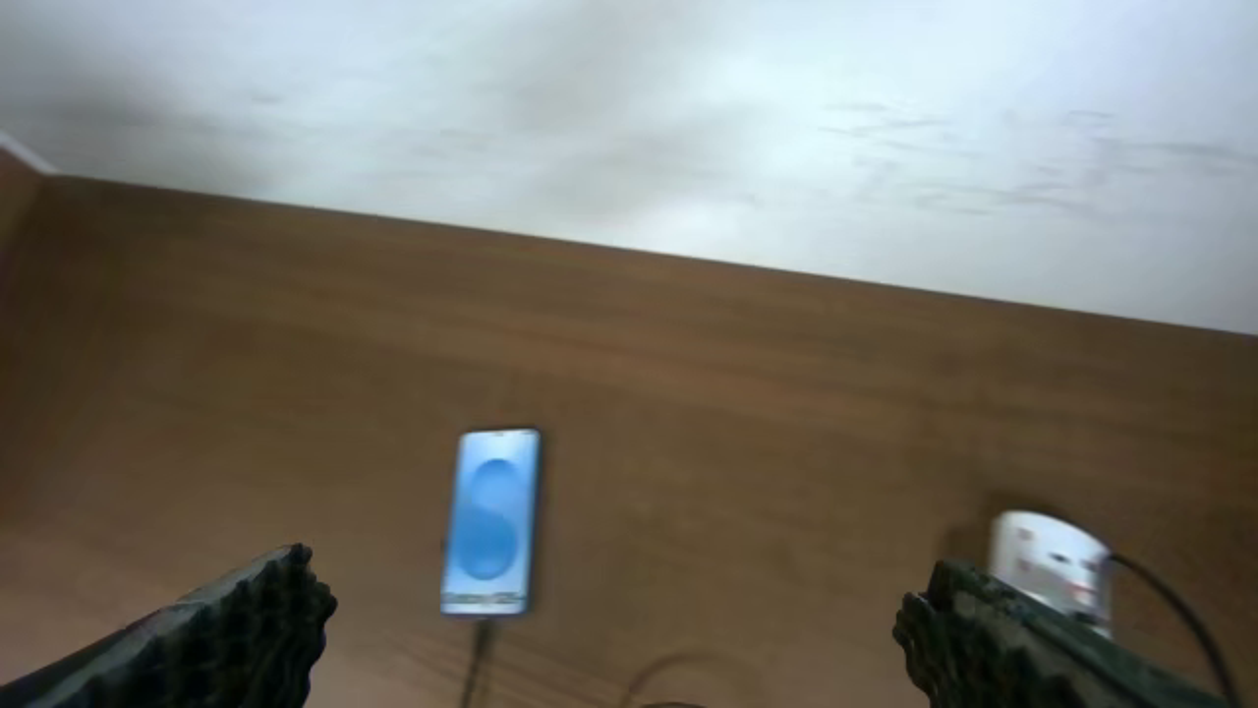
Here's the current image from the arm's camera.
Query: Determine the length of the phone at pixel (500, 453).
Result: approx. 6.1 in
